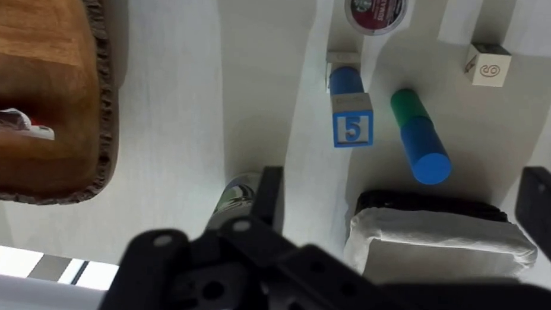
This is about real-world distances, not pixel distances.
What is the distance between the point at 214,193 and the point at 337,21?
23.4 centimetres

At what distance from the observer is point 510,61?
36.1cm

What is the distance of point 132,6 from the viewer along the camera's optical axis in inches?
15.54

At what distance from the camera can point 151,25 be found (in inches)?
15.82

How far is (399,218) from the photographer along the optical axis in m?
0.414

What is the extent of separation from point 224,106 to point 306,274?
0.362 metres

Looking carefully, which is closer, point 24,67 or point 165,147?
point 24,67

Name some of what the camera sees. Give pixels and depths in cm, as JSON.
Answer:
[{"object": "green cylinder", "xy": [408, 105], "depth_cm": 38.6}, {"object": "blue cylinder", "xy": [345, 80], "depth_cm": 35.2}, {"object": "loose wooden cube", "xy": [488, 66], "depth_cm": 36.5}]

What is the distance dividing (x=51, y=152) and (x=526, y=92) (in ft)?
1.544

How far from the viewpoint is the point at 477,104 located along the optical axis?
41.6 cm

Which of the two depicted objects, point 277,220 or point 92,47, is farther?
point 92,47

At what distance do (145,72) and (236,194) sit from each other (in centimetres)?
14.6

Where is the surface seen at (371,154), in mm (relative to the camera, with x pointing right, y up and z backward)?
(102, 0, -456)

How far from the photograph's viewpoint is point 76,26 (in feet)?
1.277

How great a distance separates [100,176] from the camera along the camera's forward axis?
41.6 centimetres

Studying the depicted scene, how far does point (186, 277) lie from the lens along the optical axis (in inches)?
4.39

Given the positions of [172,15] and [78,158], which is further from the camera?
[78,158]

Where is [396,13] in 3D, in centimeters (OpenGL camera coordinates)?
(9.6, 11.2, -33.4)
